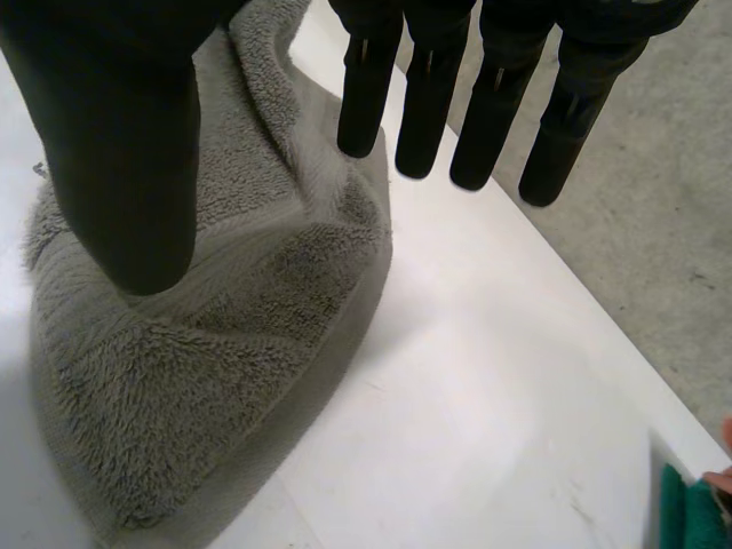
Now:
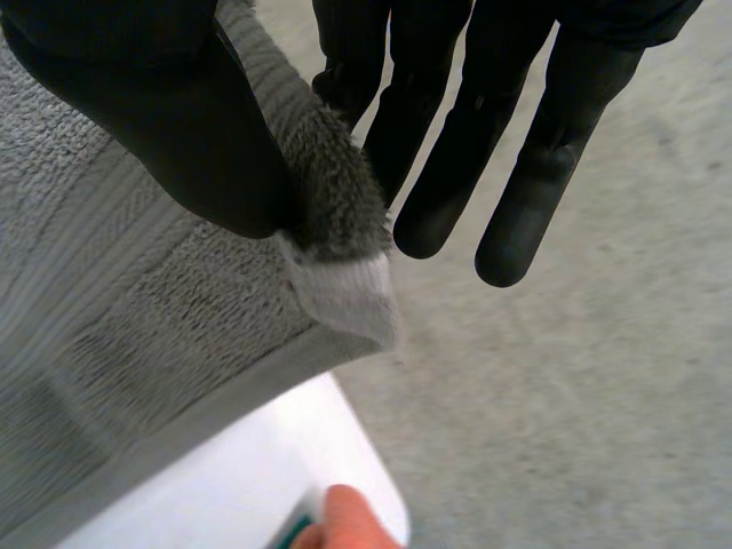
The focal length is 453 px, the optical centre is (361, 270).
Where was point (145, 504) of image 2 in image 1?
[522, 439]
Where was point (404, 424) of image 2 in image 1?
[718, 358]
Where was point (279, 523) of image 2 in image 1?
[646, 473]
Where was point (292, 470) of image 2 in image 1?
[624, 410]
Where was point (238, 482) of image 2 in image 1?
[588, 418]
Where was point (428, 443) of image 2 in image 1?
out of view
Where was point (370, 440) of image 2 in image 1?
[665, 383]
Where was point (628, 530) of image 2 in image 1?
out of view
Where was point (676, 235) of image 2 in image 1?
out of view
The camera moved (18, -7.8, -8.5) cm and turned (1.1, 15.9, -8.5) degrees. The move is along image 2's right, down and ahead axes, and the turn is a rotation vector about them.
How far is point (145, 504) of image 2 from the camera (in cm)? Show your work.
Same point in image 1: (522, 439)
Lens distortion: small
Corrected for the turn = (522, 439) rotated by (-1.1, -15.9, 8.5) degrees = (365, 452)
Parallax in x = 365 - 145 = 220 px
Pixels from centre = 365 - 361 = 4 px
Depth = (focal length * move right - pixels from centre * move ahead) / parallax = (453 * 18 - 4 * (-8.5)) / 220 = (8154 - (-34)) / 220 = 8188 / 220 = 37.2 cm
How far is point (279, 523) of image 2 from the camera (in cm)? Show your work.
Same point in image 1: (646, 473)
Lens distortion: small
Corrected for the turn = (646, 473) rotated by (-1.1, -15.9, 8.5) degrees = (467, 487)
Parallax in x = 467 - 279 = 188 px
Pixels from centre = 467 - 361 = 106 px
Depth = (focal length * move right - pixels from centre * move ahead) / parallax = (453 * 18 - 106 * (-8.5)) / 188 = (8154 - (-901)) / 188 = 9055 / 188 = 48.2 cm
